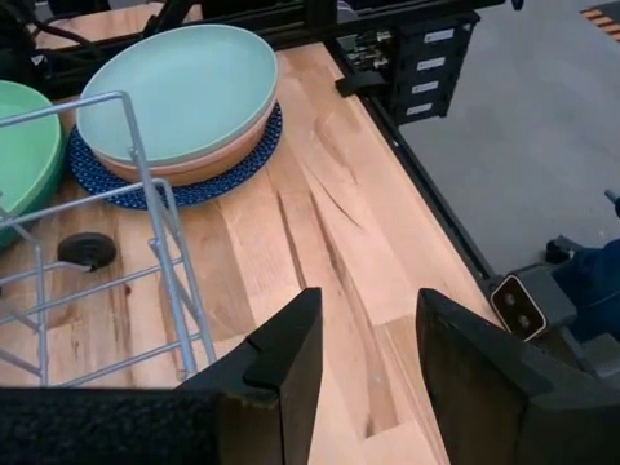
Measured point to point, the brown plate seen at 208,167 and pixel 364,138 are 16.9 centimetres apart.
Looking through the camera, the brown plate seen at 208,167 is about 37.4 centimetres away.
Pixel 364,138 lies at roughly 44.4 centimetres from the camera.
From where the picture was taken, pixel 501,193 is about 127.0 centimetres away.
The vector from pixel 430,237 to pixel 501,193 has a length of 102.6 centimetres.
Comparing how far pixel 113,234 and pixel 469,216 are from the camera, the nearer is pixel 113,234.
The actual distance between pixel 469,216 and pixel 113,234 is close to 106.8 centimetres.
Seen from the camera, pixel 242,289 lies at a depth of 34.9 centimetres.
